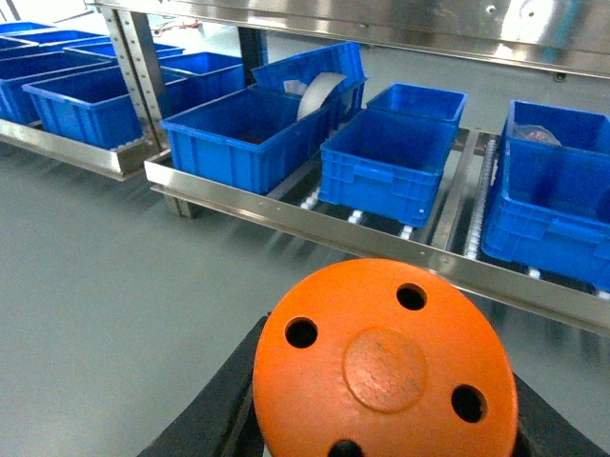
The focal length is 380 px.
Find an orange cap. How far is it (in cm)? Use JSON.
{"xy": [377, 362], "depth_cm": 6.6}
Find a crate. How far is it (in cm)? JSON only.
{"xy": [242, 152], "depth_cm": 105.1}
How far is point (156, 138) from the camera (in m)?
1.351
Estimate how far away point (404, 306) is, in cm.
7.5
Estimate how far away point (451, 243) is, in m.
1.049
